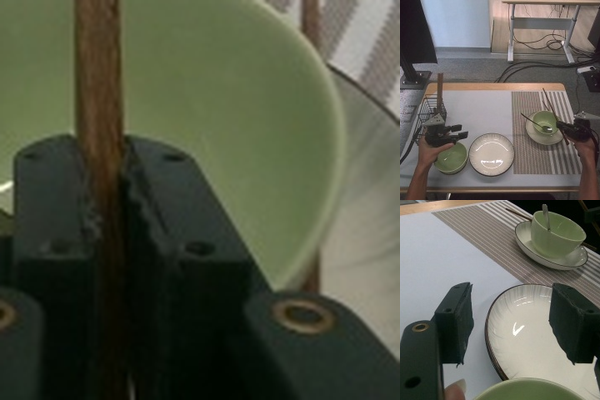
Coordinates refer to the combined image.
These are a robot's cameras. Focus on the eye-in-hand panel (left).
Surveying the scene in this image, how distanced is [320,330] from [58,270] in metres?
0.026

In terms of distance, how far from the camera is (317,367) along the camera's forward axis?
0.069 meters

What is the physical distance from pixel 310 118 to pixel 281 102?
0.014 m

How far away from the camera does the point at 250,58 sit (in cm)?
18.2

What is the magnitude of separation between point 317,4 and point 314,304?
0.227 meters

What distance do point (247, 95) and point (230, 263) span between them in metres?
0.114

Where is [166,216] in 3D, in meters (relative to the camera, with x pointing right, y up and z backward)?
(-0.004, -0.002, -0.083)

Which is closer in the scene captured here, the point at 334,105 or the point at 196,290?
the point at 196,290

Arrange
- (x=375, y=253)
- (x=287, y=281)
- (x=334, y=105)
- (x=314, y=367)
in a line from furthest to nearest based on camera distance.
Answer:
1. (x=375, y=253)
2. (x=334, y=105)
3. (x=287, y=281)
4. (x=314, y=367)

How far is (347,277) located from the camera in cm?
21.4

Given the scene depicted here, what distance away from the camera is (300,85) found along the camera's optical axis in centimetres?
16.8

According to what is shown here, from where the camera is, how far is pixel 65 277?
2.95 inches

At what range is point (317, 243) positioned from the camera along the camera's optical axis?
0.129 m

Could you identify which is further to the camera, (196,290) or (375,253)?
(375,253)

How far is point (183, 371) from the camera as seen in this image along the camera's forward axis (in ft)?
0.259

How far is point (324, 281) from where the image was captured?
21.8cm

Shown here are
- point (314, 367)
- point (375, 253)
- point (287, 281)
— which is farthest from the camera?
point (375, 253)

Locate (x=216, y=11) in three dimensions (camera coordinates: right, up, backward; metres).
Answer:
(0.004, 0.046, -0.183)

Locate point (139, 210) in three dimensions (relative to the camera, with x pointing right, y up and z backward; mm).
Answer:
(-7, -1, -86)

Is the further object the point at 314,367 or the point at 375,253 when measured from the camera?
the point at 375,253

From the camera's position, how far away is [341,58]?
27.0 centimetres

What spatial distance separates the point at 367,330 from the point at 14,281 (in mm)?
35
